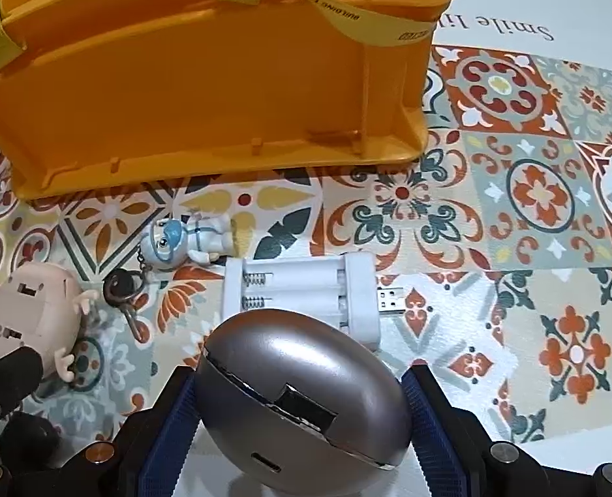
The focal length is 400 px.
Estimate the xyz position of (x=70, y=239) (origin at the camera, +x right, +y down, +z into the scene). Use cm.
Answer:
(-15.8, -0.8, 23.7)

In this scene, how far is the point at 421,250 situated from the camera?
0.699 ft

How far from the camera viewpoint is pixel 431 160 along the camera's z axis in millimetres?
237

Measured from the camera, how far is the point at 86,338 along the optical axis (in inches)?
8.08

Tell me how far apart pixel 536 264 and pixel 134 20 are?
0.237 meters

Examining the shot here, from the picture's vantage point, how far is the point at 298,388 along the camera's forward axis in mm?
93

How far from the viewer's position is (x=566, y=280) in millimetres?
196

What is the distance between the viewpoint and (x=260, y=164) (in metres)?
0.226

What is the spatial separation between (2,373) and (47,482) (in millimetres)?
71

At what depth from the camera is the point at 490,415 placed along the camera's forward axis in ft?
0.561

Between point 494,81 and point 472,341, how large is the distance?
0.666 ft

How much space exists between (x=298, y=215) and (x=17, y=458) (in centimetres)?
21.0

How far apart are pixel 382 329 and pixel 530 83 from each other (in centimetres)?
23.6

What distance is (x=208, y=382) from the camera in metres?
0.101

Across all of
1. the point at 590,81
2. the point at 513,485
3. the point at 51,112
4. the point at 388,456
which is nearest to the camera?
the point at 513,485

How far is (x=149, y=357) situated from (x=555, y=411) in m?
0.217

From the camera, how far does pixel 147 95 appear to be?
0.613 ft

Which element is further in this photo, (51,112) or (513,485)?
(51,112)

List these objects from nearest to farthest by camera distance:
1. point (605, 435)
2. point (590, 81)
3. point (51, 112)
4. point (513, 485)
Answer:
point (513, 485)
point (605, 435)
point (51, 112)
point (590, 81)

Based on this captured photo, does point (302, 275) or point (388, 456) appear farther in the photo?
point (302, 275)

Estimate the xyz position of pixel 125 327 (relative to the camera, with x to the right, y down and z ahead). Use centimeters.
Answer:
(-10.1, 4.3, 20.7)

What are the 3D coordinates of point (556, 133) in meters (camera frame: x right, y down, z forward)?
(0.181, -0.086, 0.244)

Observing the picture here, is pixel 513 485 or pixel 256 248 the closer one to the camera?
pixel 513 485
